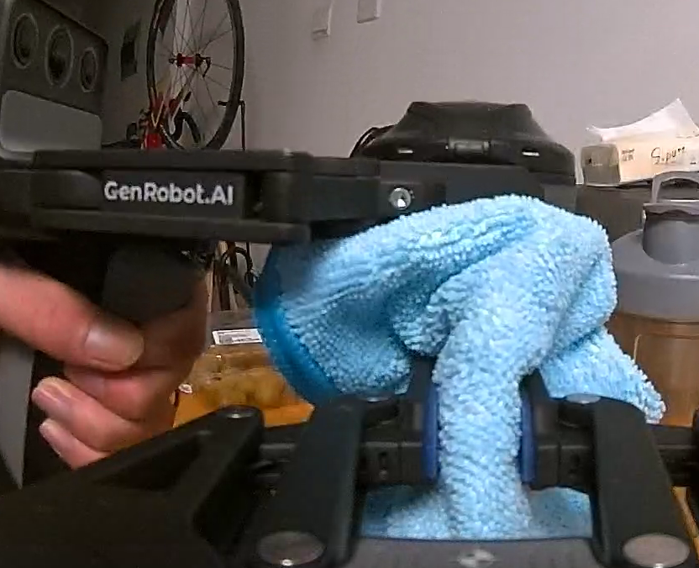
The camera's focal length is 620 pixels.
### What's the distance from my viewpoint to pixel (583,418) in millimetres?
Roughly 94 millimeters.

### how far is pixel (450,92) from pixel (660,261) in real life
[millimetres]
Around 1136 millimeters.

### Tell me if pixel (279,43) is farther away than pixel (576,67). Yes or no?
yes

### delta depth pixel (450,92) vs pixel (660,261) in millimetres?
The gap is 1055 millimeters.

